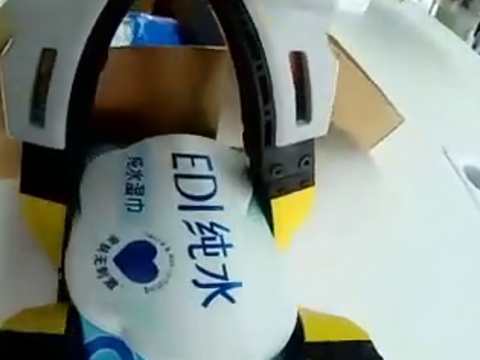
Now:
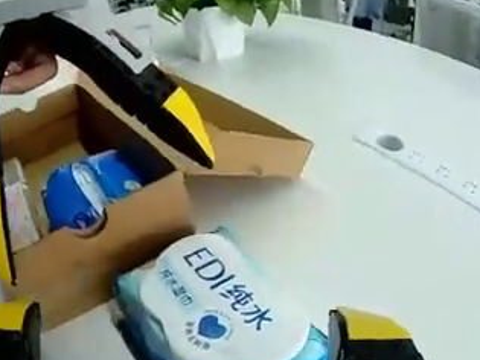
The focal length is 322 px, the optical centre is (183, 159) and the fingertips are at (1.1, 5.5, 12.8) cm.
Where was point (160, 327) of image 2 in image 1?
[76, 220]
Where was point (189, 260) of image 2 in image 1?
[177, 160]
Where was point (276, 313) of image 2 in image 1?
[245, 298]
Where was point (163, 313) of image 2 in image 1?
[91, 205]
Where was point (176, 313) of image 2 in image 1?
[107, 215]
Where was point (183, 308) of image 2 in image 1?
[122, 214]
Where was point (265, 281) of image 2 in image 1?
[262, 243]
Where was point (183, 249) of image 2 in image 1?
[180, 146]
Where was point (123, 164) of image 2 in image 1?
[174, 34]
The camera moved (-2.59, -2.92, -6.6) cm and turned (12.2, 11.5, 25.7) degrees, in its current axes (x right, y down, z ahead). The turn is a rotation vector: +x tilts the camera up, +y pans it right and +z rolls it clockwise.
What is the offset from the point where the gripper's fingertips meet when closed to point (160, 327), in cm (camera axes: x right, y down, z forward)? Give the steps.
Match in image 1: (76, 220)
Lens distortion: significant, but it mostly cancels in the depth
Without the rotation = (76, 220) rotated by (-12.2, -11.5, -25.7) degrees = (49, 367)
Shift in x = 49 - 160 = -111 px
Pixels from centre = 49 - 183 = -134 px
Depth = (focal length * move right - pixels from centre * move ahead) / shift = (322 * (-2.59) - (-134) * (-6.6)) / (-111) = (-833.98 - 884.4) / (-111) = -1718.38 / (-111) = 15.5 cm
Right of the camera ≈ -1.2 cm
Down from the camera ≈ 8.9 cm
Offset = (right, down, depth) - fingertips = (-1.2, 8.9, 15.5) - (1.1, 5.5, 12.8) = (-2.3, 3.4, 2.7) cm
Between the fingers? no
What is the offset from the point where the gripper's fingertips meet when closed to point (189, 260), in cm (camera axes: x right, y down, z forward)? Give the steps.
Match in image 1: (177, 160)
Lens distortion: small
Without the rotation = (177, 160) rotated by (-12.2, -11.5, -25.7) degrees = (129, 246)
Shift in x = 129 - 189 = -60 px
Pixels from centre = 129 - 183 = -54 px
Depth = (focal length * move right - pixels from centre * move ahead) / shift = (322 * (-2.59) - (-54) * (-6.6)) / (-60) = (-833.98 - 356.4) / (-60) = -1190.38 / (-60) = 19.8 cm
Right of the camera ≈ 0.4 cm
Down from the camera ≈ 6.4 cm
Offset = (right, down, depth) - fingertips = (0.4, 6.4, 19.8) - (1.1, 5.5, 12.8) = (-0.7, 0.9, 7.0) cm
Between the fingers? no
